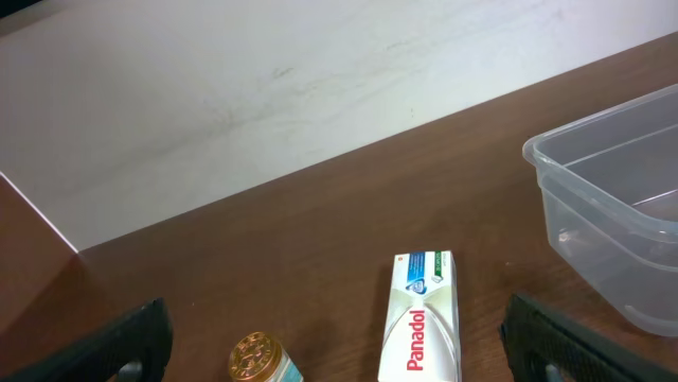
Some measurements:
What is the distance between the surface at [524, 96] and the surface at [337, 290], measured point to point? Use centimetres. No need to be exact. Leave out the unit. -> 47
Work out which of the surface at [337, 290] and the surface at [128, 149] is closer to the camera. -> surface at [337, 290]
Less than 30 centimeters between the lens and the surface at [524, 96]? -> Nope.
